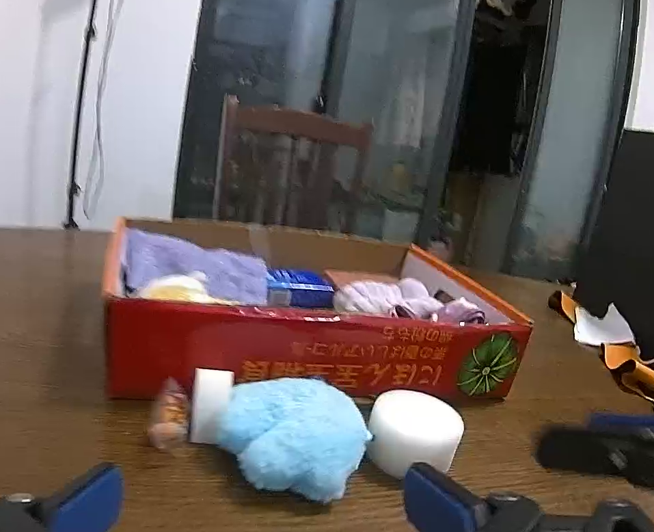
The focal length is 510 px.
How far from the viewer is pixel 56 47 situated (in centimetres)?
158.8

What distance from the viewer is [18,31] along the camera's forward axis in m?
1.299

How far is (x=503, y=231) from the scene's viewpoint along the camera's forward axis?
270.7cm

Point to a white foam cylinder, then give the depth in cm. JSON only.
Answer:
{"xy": [415, 432], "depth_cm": 28.2}

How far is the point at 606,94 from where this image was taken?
2.487 m

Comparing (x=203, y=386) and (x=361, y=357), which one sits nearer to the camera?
(x=203, y=386)

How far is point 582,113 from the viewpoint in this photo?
2.475 meters

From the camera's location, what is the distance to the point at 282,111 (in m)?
1.304

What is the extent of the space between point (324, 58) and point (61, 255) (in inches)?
70.85

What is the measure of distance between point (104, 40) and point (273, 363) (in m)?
1.772

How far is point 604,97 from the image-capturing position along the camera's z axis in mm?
2488

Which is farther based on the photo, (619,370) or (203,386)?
(619,370)

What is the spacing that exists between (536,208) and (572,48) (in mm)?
921

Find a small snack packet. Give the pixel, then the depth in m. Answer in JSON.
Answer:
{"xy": [169, 415], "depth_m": 0.270}

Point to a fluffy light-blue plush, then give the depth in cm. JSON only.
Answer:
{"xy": [292, 442], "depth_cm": 25.1}

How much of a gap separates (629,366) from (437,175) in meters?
1.895

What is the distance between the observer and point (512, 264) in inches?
105.45

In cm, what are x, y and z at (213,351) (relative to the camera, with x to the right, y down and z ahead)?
(-7.0, 5.2, 30.8)

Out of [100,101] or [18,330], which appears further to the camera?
[100,101]

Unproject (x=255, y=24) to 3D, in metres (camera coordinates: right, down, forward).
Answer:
(-0.266, -1.014, 1.950)

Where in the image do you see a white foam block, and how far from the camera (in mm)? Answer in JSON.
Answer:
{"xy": [213, 405], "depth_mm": 275}

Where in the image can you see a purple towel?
(193,264)

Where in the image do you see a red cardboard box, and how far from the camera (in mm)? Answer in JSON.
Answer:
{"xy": [316, 360], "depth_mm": 334}
